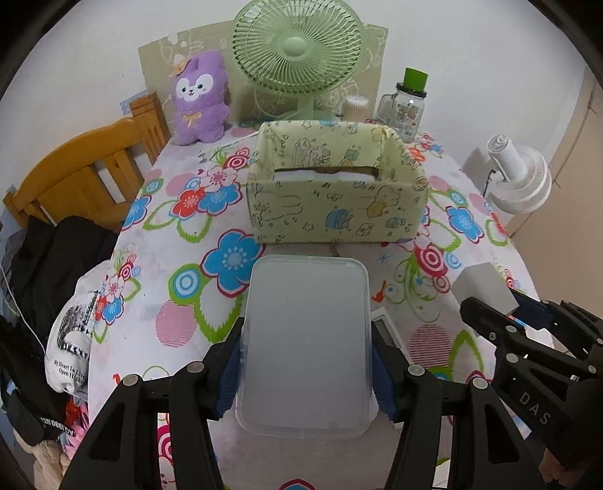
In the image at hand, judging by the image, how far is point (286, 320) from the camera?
9.8cm

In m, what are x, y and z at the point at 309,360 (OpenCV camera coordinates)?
(0.002, 0.040, 0.090)

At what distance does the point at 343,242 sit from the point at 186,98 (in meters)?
0.446

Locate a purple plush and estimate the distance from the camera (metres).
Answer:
[199,101], 0.362 metres

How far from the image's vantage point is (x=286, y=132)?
29.5cm

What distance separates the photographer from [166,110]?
1.392 feet

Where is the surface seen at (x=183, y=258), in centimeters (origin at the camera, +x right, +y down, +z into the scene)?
(-15.8, -0.6, 27.6)

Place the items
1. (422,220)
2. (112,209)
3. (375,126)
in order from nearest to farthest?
(375,126) → (422,220) → (112,209)

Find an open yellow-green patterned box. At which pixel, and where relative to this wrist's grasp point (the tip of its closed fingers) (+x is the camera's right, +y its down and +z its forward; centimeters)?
(335, 195), offset (3.2, -10.1, 8.8)

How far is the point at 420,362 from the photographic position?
0.695ft

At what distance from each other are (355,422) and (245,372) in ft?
0.165

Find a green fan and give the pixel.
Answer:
(298, 48)

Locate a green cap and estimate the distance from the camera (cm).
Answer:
(415, 80), 33.3 cm

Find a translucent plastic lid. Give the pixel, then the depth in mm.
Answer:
(306, 339), 94 mm

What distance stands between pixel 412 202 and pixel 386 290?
0.106 meters

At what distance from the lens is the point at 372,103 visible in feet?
1.643

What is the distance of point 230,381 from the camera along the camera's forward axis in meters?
0.077

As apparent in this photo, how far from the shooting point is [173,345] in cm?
21.5

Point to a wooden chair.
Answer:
(82, 169)

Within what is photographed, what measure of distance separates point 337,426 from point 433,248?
291 mm

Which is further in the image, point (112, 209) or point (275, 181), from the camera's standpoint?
point (112, 209)

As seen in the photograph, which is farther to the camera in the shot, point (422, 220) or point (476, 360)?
point (422, 220)

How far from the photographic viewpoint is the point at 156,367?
19.9 centimetres
